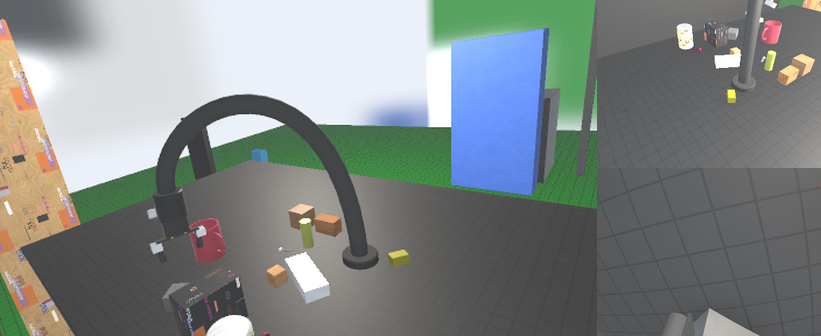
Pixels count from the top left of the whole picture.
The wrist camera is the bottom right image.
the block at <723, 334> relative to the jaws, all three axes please 1.2 inches to the left, 2.8 inches down, 1.9 inches forward
